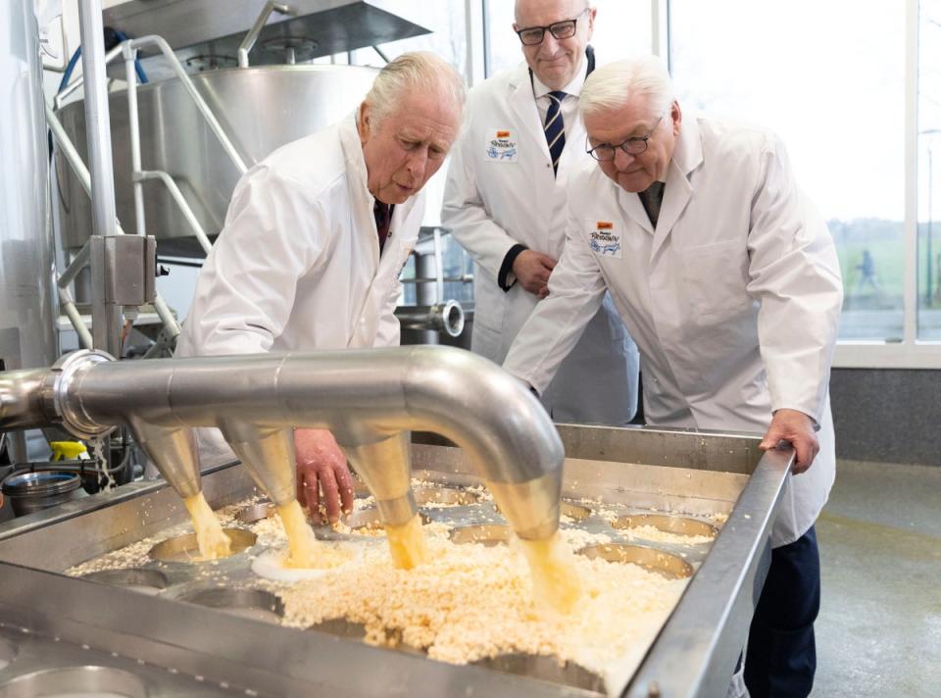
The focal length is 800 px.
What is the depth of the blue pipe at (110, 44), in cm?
304.3
